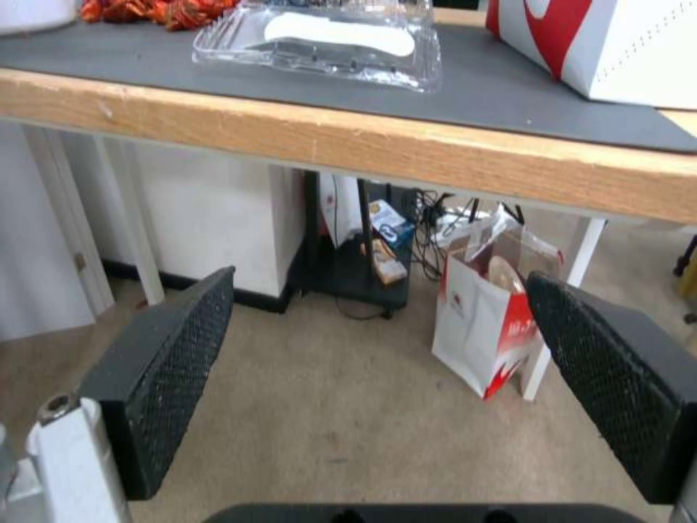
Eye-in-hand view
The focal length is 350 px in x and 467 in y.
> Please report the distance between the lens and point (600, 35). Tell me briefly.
Around 10.0 inches.
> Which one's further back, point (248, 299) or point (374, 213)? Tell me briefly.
Point (374, 213) is further.
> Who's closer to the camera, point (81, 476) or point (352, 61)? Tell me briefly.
Looks like point (81, 476).
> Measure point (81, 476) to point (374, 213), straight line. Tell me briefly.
roughly 57.5 inches
